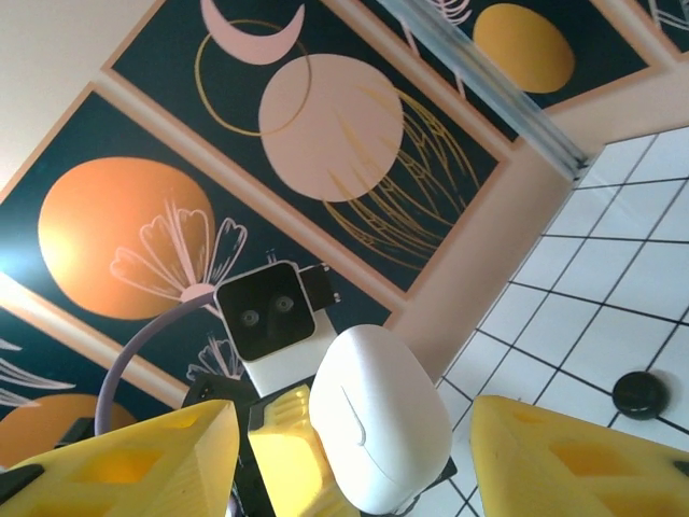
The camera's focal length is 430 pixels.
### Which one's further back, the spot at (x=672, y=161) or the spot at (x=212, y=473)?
the spot at (x=672, y=161)

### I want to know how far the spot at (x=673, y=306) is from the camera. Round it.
45 cm

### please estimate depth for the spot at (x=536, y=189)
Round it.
83 cm

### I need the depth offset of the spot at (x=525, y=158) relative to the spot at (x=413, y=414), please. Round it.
72 cm

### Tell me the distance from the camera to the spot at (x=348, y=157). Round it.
75 cm

